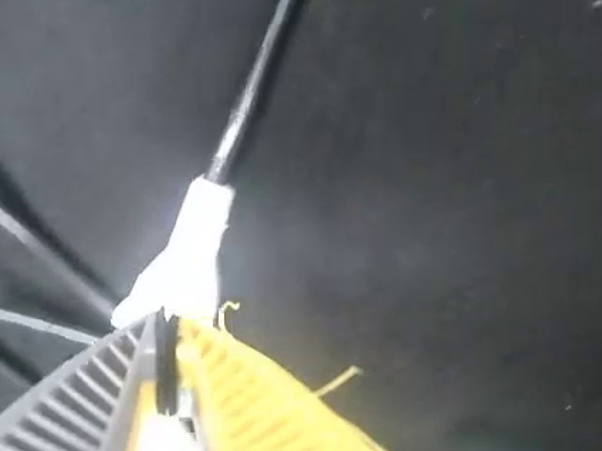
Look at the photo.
[INFO] range to the small white plug at (192, 244) (centimetres): 15.0
[INFO] pixel (88, 158) depth from viewpoint (centimetres): 15.1
[INFO] pixel (220, 301) depth from viewpoint (centimetres): 15.7
[INFO] pixel (572, 4) observed depth (centimetres): 13.9
